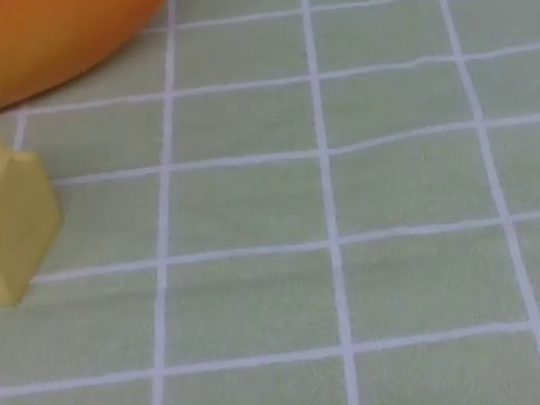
[INFO] straight-line distance point 535,252 to point 496,199 (cm): 2
[INFO] straight-line distance point 72,246 to point 6,203 (cm): 3
[INFO] straight-line distance point 13,259 to point 319,304 (cm): 8
[INFO] depth to point 535,252 (cm): 29
